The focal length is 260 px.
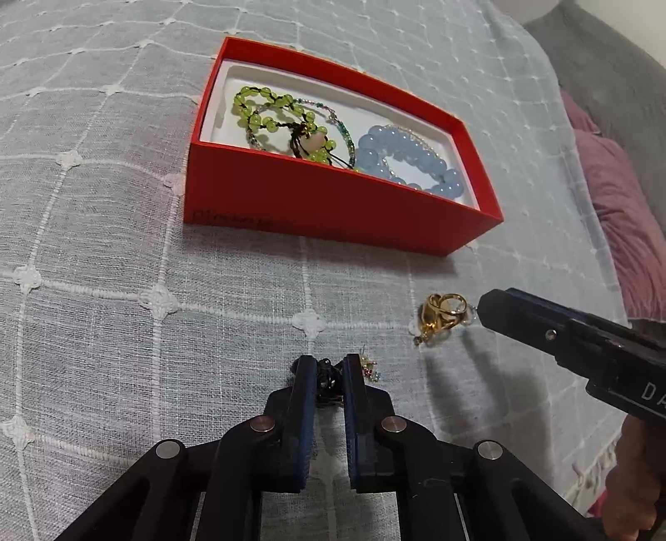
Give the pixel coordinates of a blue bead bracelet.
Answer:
(411, 162)

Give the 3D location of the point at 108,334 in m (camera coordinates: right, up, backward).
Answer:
(-0.095, -0.023, -0.102)

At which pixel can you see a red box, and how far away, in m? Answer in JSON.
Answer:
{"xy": [333, 207], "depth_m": 0.145}

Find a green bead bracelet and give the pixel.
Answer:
[266,121]

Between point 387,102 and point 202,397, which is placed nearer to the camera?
point 202,397

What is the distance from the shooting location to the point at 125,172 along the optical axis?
128 millimetres

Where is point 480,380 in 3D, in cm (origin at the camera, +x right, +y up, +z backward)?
(9.9, -6.8, -18.1)

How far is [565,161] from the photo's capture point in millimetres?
460

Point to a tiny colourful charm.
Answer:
(370, 370)

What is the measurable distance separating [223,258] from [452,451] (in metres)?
0.124

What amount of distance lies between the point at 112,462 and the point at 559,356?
188mm

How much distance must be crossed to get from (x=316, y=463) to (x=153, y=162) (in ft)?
0.571

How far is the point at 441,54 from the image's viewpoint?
46.9cm

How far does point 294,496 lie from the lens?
0.108m

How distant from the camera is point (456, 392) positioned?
0.170 meters

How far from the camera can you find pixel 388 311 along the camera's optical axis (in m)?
0.172

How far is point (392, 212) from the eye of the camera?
0.152m

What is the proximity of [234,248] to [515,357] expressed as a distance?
0.216 meters

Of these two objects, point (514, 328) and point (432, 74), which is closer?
point (514, 328)

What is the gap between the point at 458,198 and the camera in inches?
7.33

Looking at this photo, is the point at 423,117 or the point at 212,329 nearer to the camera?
the point at 212,329

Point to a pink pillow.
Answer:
[624, 217]
